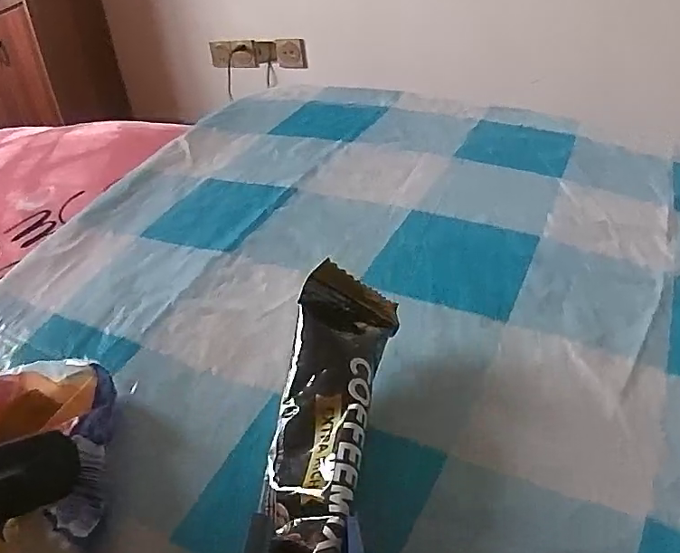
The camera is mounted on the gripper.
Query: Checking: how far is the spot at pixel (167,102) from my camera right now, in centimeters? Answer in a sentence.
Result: In camera coordinates, the spot at pixel (167,102) has a depth of 189.8 centimeters.
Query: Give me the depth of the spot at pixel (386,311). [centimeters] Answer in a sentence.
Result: The spot at pixel (386,311) has a depth from the camera of 15.9 centimeters.
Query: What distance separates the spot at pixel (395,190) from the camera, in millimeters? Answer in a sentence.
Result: In camera coordinates, the spot at pixel (395,190) has a depth of 257 millimeters.
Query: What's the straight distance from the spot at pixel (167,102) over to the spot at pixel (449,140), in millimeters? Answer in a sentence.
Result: A string stretched from the spot at pixel (167,102) to the spot at pixel (449,140) would measure 1828 millimeters.
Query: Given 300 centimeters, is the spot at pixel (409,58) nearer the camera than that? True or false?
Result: True
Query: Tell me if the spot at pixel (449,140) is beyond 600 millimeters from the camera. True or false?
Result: False
